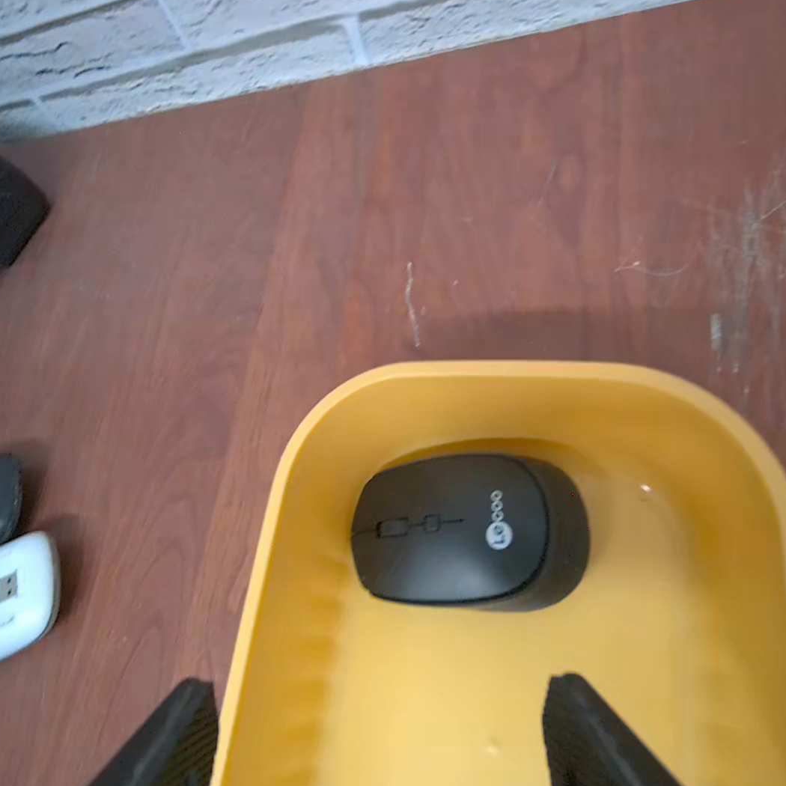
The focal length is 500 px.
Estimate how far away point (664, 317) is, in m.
0.234
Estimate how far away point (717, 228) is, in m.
0.241
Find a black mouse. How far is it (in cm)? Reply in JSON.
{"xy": [465, 533], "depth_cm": 19.3}
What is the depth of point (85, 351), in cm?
34.7
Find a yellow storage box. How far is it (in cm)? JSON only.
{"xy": [778, 478], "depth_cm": 14.0}
